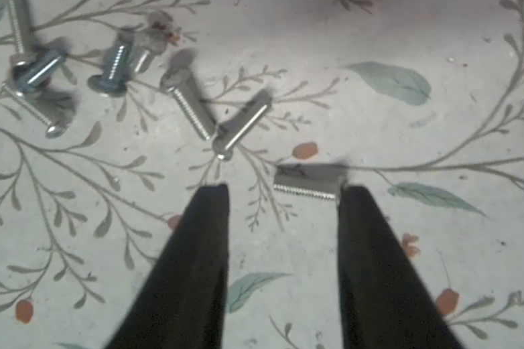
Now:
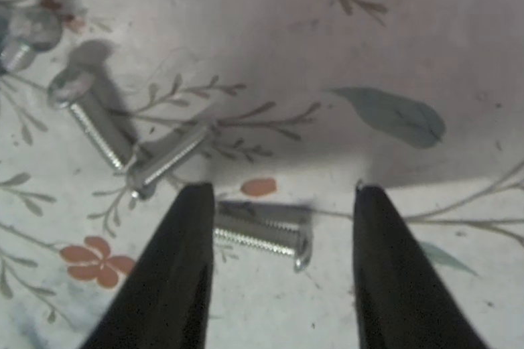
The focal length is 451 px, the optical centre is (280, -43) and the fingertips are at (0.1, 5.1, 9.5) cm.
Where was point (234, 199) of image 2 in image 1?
[288, 163]
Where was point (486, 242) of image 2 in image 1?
[485, 183]
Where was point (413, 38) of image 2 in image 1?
[393, 21]
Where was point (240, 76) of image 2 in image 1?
[282, 63]
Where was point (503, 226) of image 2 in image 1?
[494, 167]
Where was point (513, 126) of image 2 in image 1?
[480, 80]
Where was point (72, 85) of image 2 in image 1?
[174, 77]
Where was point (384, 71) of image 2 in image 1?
[378, 48]
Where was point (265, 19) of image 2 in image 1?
[293, 20]
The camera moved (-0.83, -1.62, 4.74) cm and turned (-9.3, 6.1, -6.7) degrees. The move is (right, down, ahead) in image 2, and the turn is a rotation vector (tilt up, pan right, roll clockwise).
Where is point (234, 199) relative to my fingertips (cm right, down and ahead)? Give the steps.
Same point in image 1: (288, 163)
Lens distortion: small
With the camera's turn undone = (288, 163) rotated by (9.3, -6.1, 6.7) degrees = (222, 78)
Parallax in y = 78 - 199 = -121 px
Pixels from centre = 78 - (-43) = 121 px
Depth = (focal length · move down - pixels from centre · move ahead) / parallax = (451 · (-1.62) - 121 · 4.74) / (-121) = (-730.62 - 573.54) / (-121) = -1304.16 / (-121) = 10.8 cm
Right of the camera ≈ -1.1 cm
Down from the camera ≈ 5.5 cm
From the fingertips = (right, down, depth) - fingertips = (-1.1, 5.5, 10.8) - (0.1, 5.1, 9.5) = (-1.2, 0.4, 1.3) cm
Is that point where the fingertips would close? maybe
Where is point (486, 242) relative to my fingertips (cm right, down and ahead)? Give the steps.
Same point in image 1: (485, 183)
Lens distortion: small
With the camera's turn undone = (485, 183) rotated by (9.3, -6.1, 6.7) degrees = (398, 108)
Parallax in y = 108 - 242 = -134 px
Pixels from centre = 108 - (-43) = 151 px
Depth = (focal length · move down - pixels from centre · move ahead) / parallax = (451 · (-1.62) - 151 · 4.74) / (-134) = (-730.62 - 715.74) / (-134) = -1446.36 / (-134) = 10.8 cm
Right of the camera ≈ 5.0 cm
Down from the camera ≈ 6.4 cm
From the fingertips = (right, down, depth) - fingertips = (5.0, 6.4, 10.8) - (0.1, 5.1, 9.5) = (4.9, 1.3, 1.3) cm
Is that point where the fingertips would close? maybe
